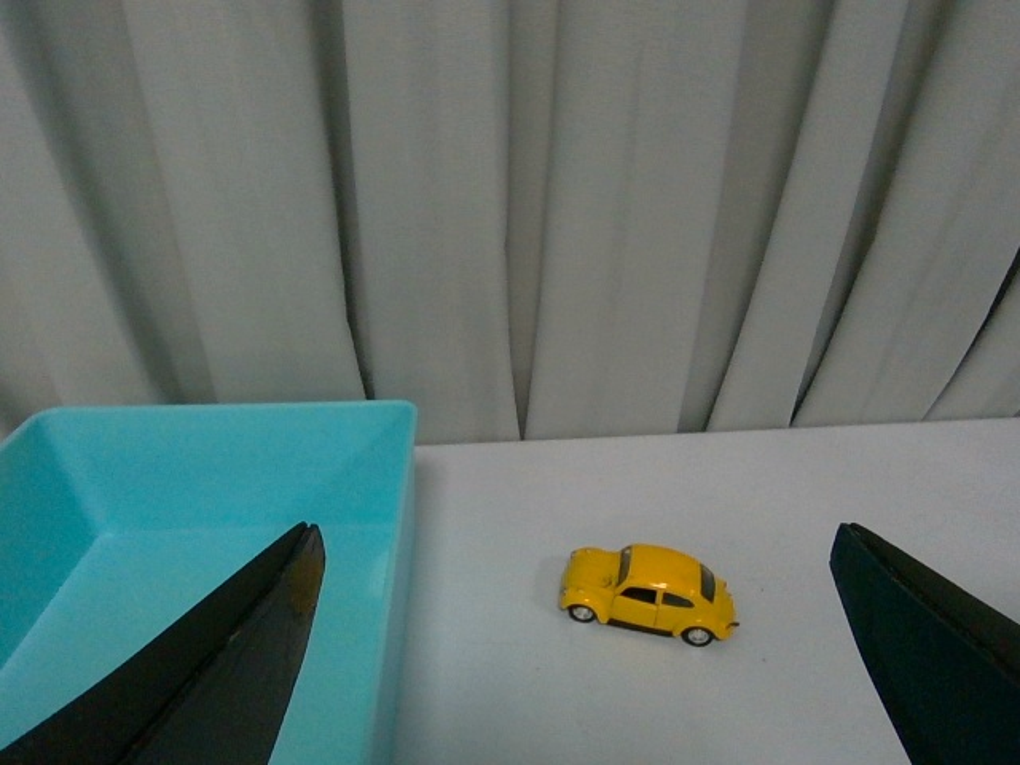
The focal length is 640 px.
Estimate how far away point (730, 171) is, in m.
0.44
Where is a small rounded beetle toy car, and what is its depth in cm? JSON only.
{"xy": [646, 588], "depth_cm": 37.3}
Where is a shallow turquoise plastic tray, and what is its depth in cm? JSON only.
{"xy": [136, 506], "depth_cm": 44.2}
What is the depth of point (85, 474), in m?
0.43
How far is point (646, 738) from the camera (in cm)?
33.2
